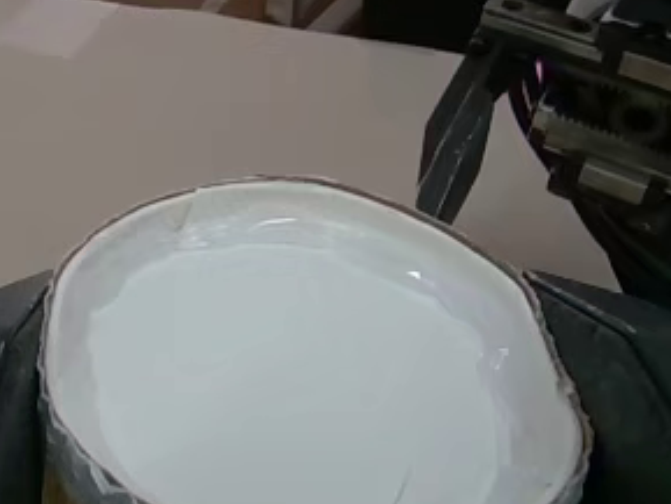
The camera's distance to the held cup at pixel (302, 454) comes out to 77 mm.
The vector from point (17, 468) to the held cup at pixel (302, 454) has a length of 23 mm.
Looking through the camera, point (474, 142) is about 251 mm away.
